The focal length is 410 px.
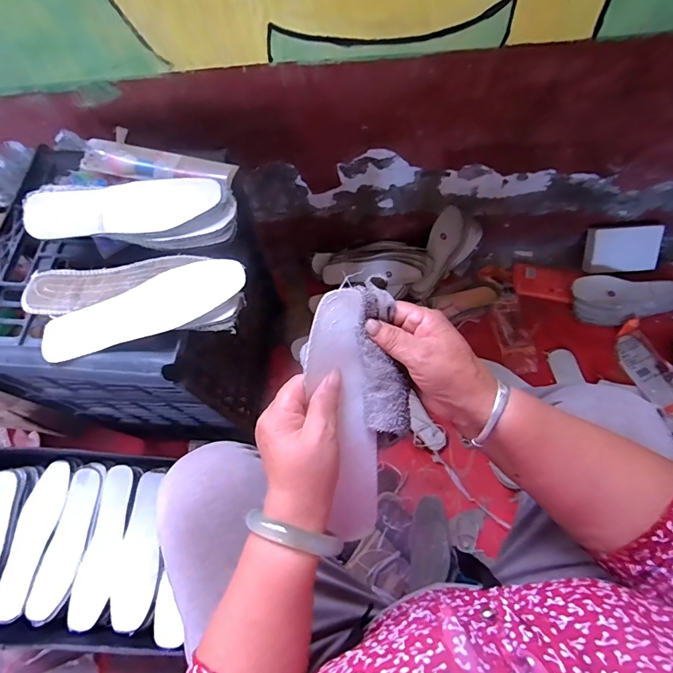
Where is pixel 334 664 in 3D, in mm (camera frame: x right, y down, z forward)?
(-1, 229, 287)

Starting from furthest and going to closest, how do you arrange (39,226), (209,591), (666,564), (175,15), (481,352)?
(481,352), (175,15), (39,226), (209,591), (666,564)

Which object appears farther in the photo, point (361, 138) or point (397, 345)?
point (361, 138)

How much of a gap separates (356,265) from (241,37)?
1.544 ft

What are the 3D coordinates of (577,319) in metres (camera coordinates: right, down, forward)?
(0.562, -0.039, 0.948)

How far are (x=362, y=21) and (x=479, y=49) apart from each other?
0.170 meters

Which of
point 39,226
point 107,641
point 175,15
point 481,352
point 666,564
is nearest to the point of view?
point 666,564

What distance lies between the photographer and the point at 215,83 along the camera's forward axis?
0.620 m

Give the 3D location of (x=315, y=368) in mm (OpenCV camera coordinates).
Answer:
(-16, 26, 333)

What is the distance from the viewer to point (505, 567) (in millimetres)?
447

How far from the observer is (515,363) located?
0.897 m

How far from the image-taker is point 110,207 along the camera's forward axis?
1.605 ft

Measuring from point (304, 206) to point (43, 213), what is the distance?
485 millimetres

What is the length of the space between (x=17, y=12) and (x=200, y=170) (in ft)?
0.963

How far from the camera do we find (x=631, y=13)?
555mm

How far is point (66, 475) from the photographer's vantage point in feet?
2.403

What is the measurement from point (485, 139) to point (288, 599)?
75.9cm

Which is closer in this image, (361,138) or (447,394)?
(447,394)

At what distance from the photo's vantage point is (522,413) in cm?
31.5

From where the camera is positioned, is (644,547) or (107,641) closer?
(644,547)

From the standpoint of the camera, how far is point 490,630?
0.269 meters

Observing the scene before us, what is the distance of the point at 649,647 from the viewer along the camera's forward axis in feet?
0.772

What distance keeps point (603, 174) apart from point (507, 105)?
0.981 ft
